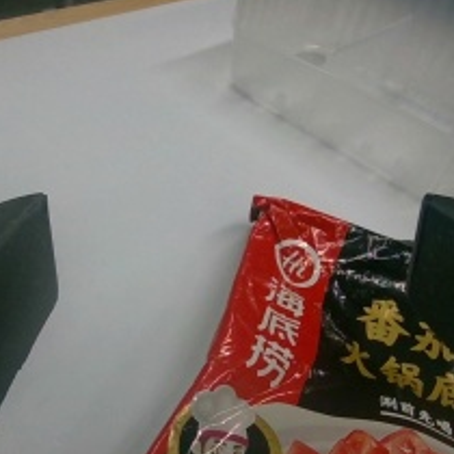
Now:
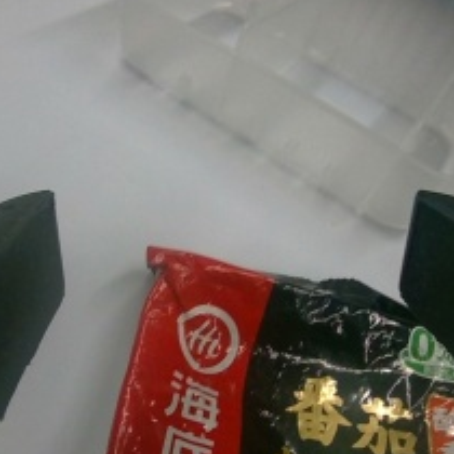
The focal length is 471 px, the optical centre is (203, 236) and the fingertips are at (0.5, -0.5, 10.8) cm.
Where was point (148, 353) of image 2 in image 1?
[253, 261]
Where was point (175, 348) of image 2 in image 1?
[273, 263]
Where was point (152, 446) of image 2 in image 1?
[256, 313]
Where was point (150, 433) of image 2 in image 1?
[255, 306]
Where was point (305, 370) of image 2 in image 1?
[373, 293]
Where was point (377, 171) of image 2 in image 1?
[439, 162]
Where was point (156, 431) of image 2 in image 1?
[259, 306]
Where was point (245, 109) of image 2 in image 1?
[330, 117]
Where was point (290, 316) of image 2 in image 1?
[362, 252]
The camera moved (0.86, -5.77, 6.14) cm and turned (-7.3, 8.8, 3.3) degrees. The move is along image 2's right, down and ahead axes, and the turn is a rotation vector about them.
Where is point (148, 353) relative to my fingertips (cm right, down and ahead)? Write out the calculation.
Same point in image 1: (253, 261)
Lens distortion: small
Without the rotation = (253, 261) rotated by (7.3, -8.8, -3.3) degrees = (180, 200)
Shift in y = 200 - 353 = -153 px
Pixels from centre = 200 - 236 = -36 px
Depth = (focal length * move down - pixels from centre * move ahead) / shift = (471 * (-5.77) - (-36) * 6.14) / (-153) = (-2717.67 - (-221.04)) / (-153) = -2496.63 / (-153) = 16.3 cm
Right of the camera = (x - centre x) * depth / focal length = (148 - 203) * 16.3 / 471 = -1.9 cm
Down from the camera = (y - centre y) * depth / focal length = (353 - 236) * 16.3 / 471 = 4.0 cm
From the fingertips = (right, down, depth) - fingertips = (-1.9, 4.0, 16.3) - (0.5, -0.5, 10.8) = (-2.4, 4.5, 5.5) cm
If I closed now, would that point be between the fingertips? no
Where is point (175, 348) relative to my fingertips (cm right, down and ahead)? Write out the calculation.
Same point in image 1: (273, 263)
Lens distortion: small
Without the rotation = (273, 263) rotated by (7.3, -8.8, -3.3) degrees = (200, 201)
Shift in y = 201 - 348 = -147 px
Pixels from centre = 201 - 236 = -35 px
Depth = (focal length * move down - pixels from centre * move ahead) / shift = (471 * (-5.77) - (-35) * 6.14) / (-147) = (-2717.67 - (-214.9)) / (-147) = -2502.77 / (-147) = 17.0 cm
Right of the camera = (x - centre x) * depth / focal length = (175 - 203) * 17.0 / 471 = -1.0 cm
Down from the camera = (y - centre y) * depth / focal length = (348 - 236) * 17.0 / 471 = 4.0 cm
From the fingertips = (right, down, depth) - fingertips = (-1.0, 4.0, 17.0) - (0.5, -0.5, 10.8) = (-1.5, 4.5, 6.2) cm
If I closed now, would that point be between the fingertips? no
